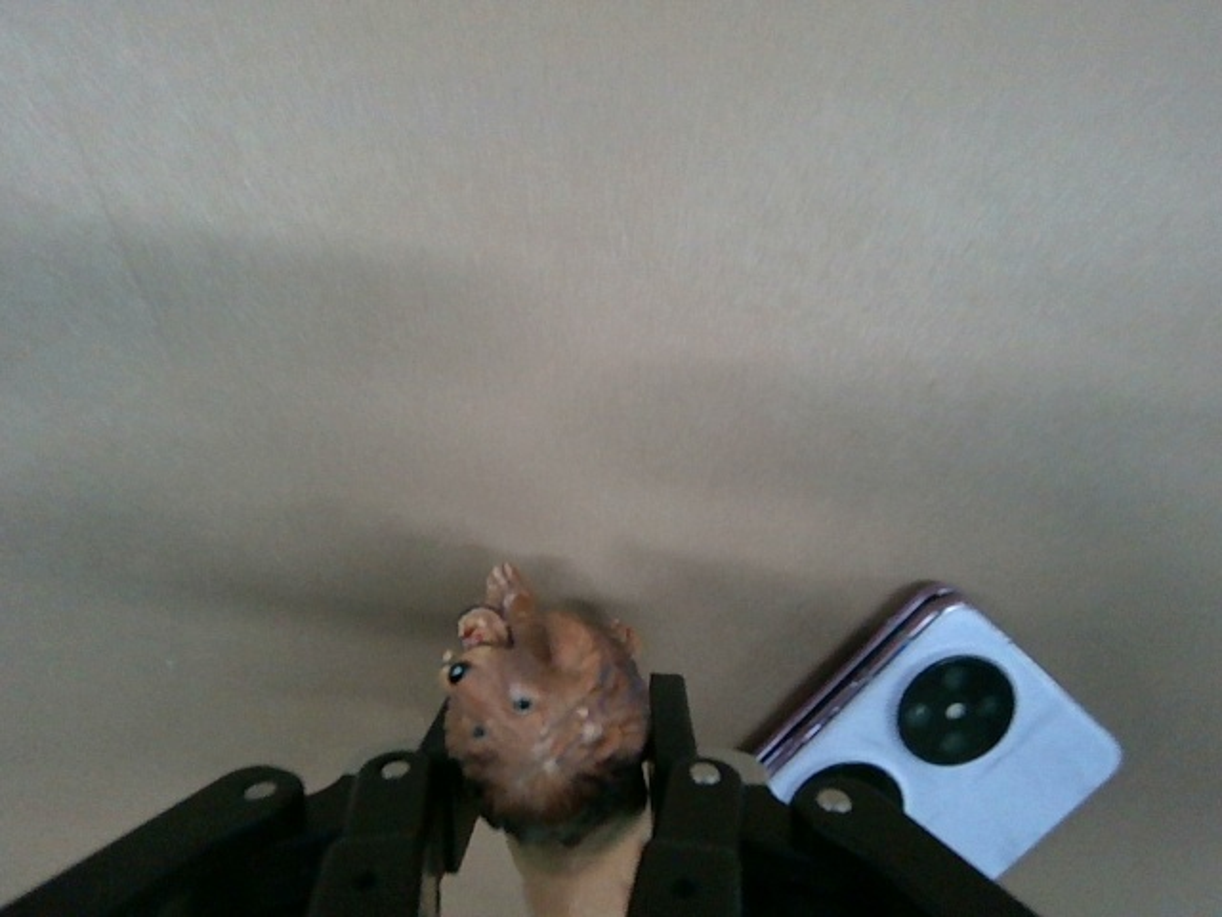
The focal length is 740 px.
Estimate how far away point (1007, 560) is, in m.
0.195
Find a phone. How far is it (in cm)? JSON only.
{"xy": [965, 726], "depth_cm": 19.1}
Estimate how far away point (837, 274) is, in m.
0.175
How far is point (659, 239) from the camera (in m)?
0.171
